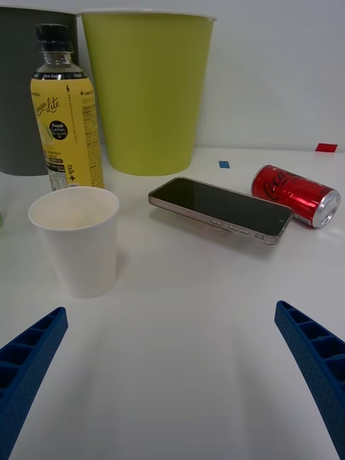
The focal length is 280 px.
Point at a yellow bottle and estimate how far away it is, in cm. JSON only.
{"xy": [65, 115], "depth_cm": 28.2}
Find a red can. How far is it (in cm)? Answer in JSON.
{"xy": [293, 195], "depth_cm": 36.1}
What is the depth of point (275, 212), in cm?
32.0
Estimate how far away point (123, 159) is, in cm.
48.2
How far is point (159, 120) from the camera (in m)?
0.436
